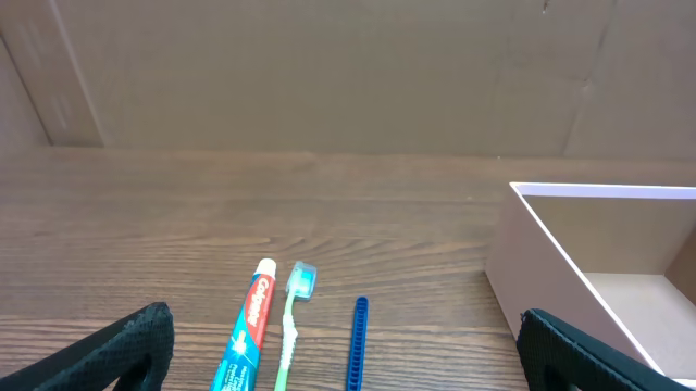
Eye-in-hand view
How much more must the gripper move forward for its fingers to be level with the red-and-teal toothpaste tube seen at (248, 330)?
12.9 cm
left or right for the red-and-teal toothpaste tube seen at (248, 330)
left
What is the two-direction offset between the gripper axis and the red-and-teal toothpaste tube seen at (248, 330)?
7.8 cm to the left, 14.2 cm down
